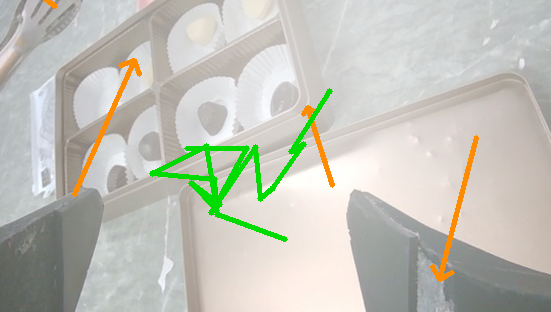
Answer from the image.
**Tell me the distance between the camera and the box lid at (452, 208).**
Looks like 33.4 centimeters.

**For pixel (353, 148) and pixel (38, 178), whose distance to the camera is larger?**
Pixel (38, 178), by depth.

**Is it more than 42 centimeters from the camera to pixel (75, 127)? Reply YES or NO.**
YES

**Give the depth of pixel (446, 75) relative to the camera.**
Roughly 35.8 centimeters from the viewpoint.

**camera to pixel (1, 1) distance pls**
It's roughly 81.3 centimeters from the lens.

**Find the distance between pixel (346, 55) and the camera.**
The depth is 40.6 centimeters.

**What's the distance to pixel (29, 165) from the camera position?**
Close to 63.1 centimeters.

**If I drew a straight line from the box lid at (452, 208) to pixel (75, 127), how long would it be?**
It's about 43.6 centimeters.

